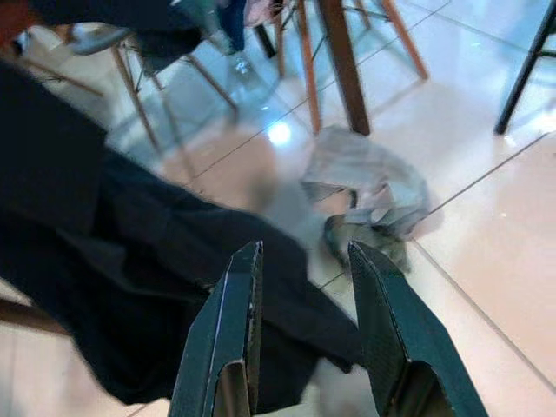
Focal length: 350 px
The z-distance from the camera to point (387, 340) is 7.7 cm.
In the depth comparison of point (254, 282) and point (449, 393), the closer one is point (449, 393).
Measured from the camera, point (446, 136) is 90.9 cm away.
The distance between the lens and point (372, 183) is 84.8 cm.
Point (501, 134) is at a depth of 86.0 cm.
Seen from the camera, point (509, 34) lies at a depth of 101.4 cm.
